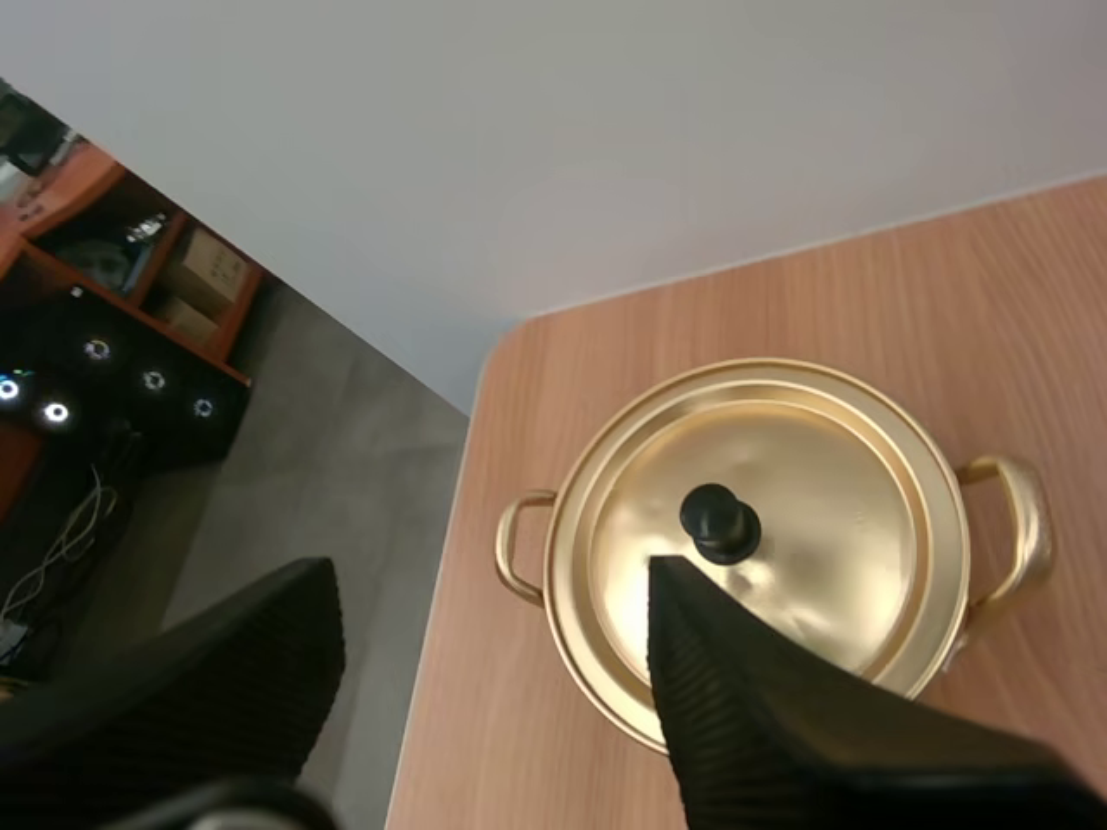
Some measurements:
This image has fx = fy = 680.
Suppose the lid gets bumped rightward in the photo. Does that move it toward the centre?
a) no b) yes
a
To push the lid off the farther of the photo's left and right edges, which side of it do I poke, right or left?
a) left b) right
b
